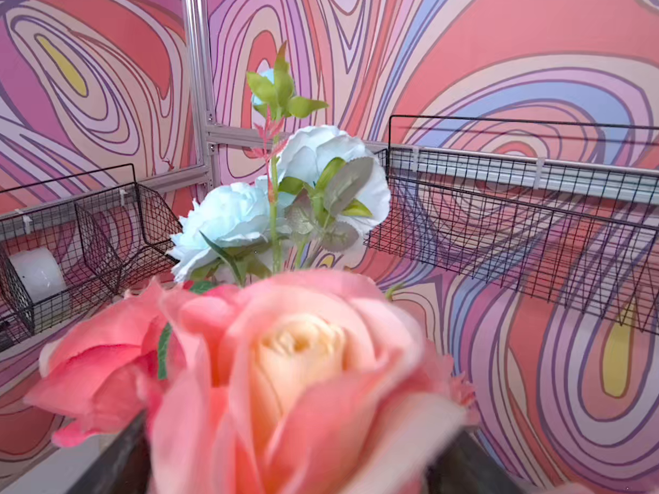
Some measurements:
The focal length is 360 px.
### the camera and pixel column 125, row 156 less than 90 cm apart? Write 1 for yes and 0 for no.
1

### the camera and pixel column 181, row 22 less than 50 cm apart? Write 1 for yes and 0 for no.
0

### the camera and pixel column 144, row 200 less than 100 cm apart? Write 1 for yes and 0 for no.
1

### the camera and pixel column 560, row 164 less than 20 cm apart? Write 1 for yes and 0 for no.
0

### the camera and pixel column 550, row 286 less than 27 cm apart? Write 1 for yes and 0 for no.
0

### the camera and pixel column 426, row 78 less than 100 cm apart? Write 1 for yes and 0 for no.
1

